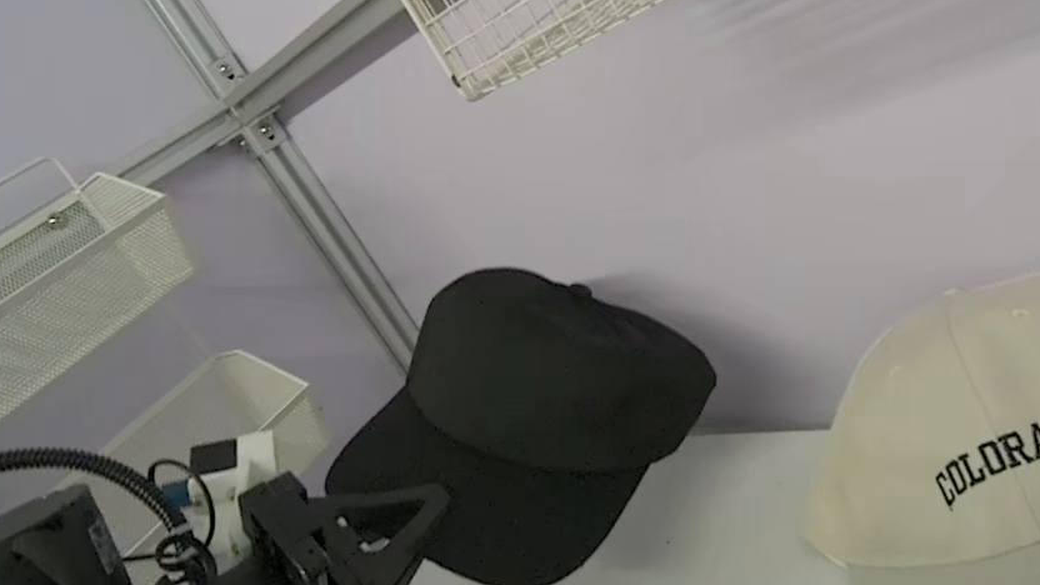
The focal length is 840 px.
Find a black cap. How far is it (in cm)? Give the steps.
Pixel: (550, 393)
Edges: (413, 359), (632, 493)
Size in the image = √((632 - 413)² + (493 - 359)²) = 257 px
Real size ≈ 15.4 cm
Distance from the camera = focal length · real size / size in the image = 840 · 15.4 / 257 = 50.3 cm
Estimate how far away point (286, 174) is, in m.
0.825
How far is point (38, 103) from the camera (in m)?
0.701
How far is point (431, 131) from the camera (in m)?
0.700
